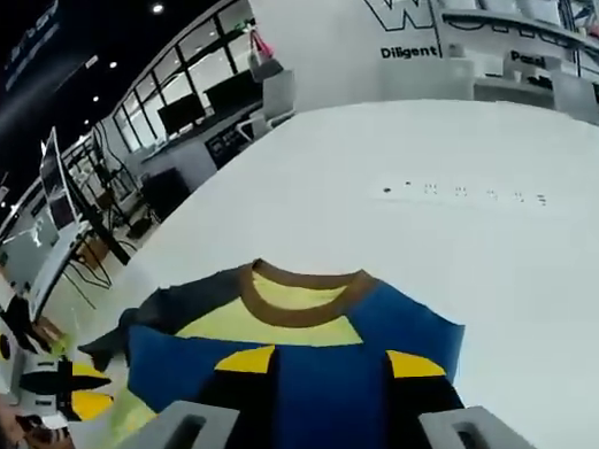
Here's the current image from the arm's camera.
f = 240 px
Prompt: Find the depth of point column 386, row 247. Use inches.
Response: 9.5 in

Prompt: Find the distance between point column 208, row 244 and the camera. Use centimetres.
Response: 36.7 cm

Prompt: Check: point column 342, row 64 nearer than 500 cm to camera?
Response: yes

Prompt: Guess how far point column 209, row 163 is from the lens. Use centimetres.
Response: 194.1 cm

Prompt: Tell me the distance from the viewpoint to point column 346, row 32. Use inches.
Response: 70.4 in

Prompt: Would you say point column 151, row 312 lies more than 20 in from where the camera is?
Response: no

